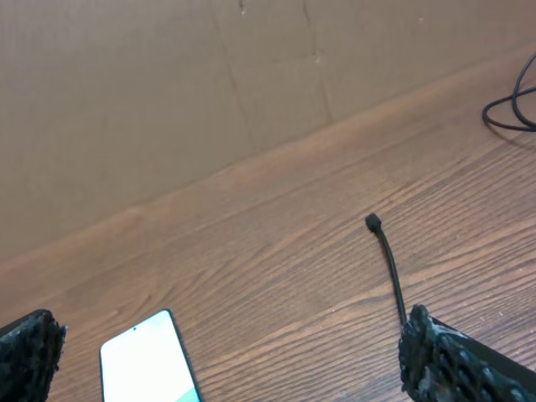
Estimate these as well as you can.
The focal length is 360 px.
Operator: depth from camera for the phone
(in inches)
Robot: about 12 inches
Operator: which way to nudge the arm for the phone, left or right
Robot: left
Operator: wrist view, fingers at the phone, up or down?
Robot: down
